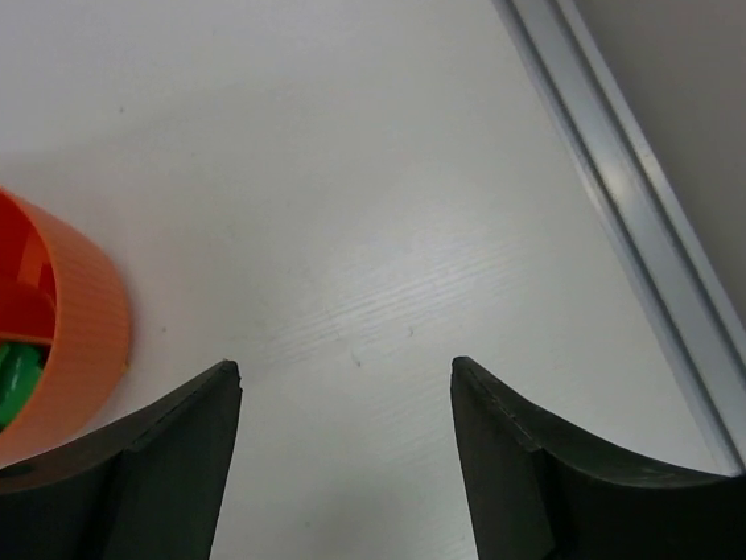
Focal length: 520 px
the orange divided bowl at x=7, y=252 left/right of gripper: left
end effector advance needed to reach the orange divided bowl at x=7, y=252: 13.0 cm
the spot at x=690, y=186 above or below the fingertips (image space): above
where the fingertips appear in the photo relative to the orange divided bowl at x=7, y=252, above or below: below
